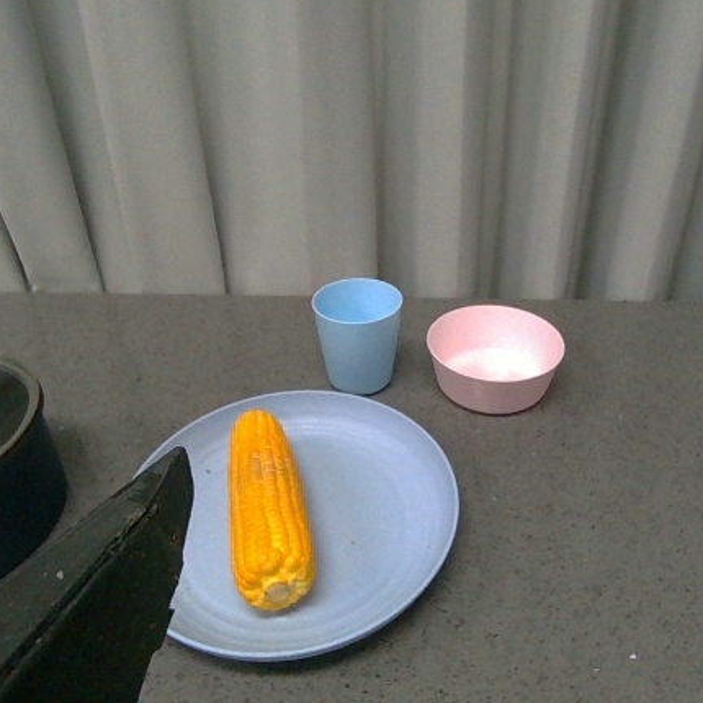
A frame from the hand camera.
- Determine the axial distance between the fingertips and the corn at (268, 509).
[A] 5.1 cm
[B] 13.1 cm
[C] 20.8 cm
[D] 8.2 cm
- [C]
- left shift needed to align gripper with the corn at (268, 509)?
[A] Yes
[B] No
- [A]
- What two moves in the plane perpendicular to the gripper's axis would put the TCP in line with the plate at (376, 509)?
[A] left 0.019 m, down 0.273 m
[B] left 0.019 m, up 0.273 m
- [A]
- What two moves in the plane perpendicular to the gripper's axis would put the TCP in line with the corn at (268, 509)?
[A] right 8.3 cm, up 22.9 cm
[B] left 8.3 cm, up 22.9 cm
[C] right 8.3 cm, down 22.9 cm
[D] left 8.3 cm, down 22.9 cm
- [D]
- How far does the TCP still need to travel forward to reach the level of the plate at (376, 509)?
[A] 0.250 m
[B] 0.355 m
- [A]
